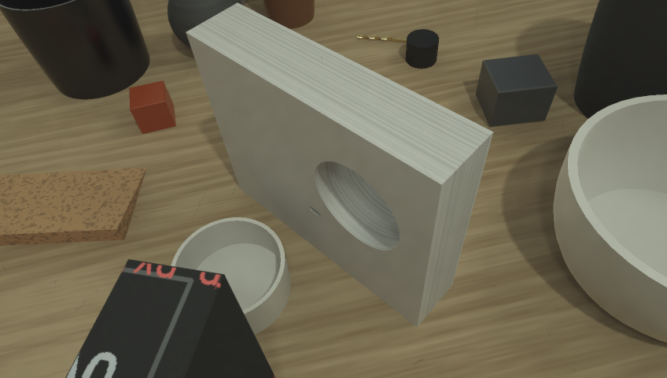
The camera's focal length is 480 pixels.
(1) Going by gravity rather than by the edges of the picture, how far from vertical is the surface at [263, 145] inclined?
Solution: about 0°
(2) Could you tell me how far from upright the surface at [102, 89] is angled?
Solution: about 5°
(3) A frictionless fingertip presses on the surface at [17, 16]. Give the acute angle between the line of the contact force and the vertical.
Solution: about 89°
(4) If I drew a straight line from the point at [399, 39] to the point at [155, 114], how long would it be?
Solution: about 22.4 cm
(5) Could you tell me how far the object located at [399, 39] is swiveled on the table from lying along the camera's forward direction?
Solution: about 73°
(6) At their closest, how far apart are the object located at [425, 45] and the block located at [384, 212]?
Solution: about 15.2 cm
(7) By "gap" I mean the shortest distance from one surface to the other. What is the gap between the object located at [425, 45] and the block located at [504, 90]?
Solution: about 5.0 cm
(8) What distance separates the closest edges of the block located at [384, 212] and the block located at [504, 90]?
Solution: about 12.8 cm
